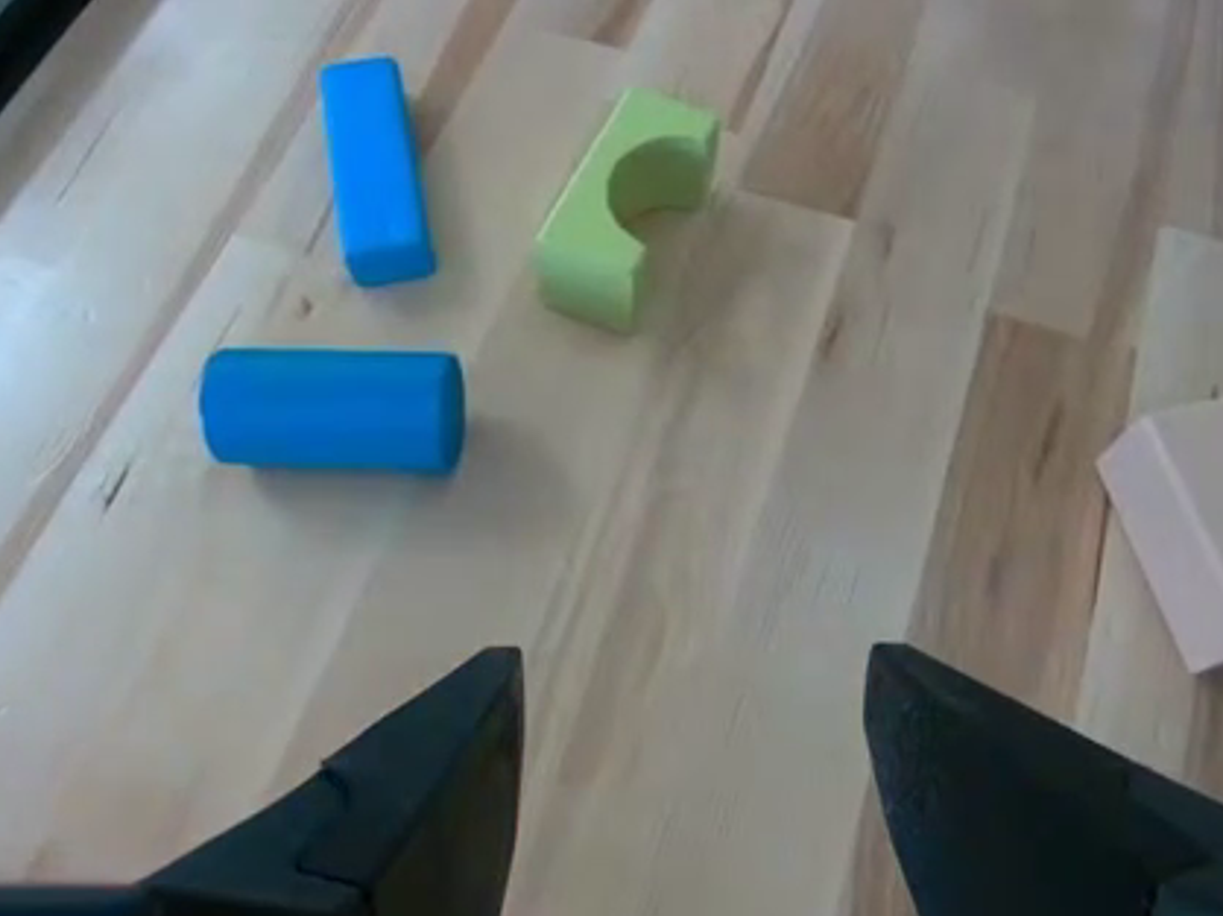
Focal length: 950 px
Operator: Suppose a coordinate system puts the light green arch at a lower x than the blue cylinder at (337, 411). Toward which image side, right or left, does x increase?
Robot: Left.
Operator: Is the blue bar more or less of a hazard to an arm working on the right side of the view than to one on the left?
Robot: Less.
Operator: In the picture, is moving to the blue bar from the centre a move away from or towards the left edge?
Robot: Towards.
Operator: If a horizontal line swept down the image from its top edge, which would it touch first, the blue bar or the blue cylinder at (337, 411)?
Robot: The blue bar.
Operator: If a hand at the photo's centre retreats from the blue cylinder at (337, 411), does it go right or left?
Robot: Right.
